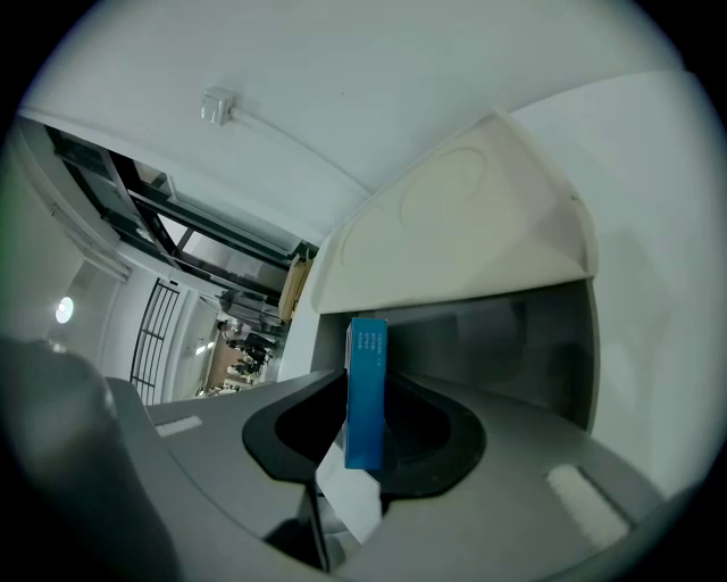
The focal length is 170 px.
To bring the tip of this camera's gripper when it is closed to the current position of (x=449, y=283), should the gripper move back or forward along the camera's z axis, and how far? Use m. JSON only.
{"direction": "back", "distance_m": 0.020}

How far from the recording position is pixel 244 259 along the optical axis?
8.606 feet

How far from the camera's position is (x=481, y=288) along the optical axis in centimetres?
7.1

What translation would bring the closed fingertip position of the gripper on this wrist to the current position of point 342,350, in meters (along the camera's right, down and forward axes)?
(-0.022, 0.034, 0.115)

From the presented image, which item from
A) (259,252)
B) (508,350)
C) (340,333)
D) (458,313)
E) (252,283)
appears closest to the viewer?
(508,350)

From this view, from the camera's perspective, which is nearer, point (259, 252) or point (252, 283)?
point (259, 252)

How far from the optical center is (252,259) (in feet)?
8.814

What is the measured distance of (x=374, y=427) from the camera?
90 mm

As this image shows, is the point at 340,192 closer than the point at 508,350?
No

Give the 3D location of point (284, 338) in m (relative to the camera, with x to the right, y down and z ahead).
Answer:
(-1.733, 1.125, 3.450)

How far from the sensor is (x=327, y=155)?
0.383m

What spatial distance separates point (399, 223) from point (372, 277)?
0.054m

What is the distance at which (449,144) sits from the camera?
118 mm

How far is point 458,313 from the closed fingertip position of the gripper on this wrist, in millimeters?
95

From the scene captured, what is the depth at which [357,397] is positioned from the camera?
9.4 centimetres

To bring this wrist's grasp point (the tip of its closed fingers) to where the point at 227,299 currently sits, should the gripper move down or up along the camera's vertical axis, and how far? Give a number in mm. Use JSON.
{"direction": "down", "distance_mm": 169}

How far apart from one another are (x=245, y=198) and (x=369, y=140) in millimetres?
511

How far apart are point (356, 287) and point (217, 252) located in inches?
133.50

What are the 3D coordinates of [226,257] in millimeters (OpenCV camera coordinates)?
(-2379, -510, 2468)

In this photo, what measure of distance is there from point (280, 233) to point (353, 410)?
61.94 inches

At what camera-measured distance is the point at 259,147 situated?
358 mm

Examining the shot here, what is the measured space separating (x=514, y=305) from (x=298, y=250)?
5.793ft

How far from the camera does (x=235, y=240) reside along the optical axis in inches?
52.40

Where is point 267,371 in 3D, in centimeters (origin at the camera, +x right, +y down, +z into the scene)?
(-243.3, 213.5, 371.9)

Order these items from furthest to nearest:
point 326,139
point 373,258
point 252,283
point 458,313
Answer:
point 252,283, point 326,139, point 373,258, point 458,313

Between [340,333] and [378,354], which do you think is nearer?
[378,354]

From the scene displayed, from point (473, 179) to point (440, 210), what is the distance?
3.1 cm
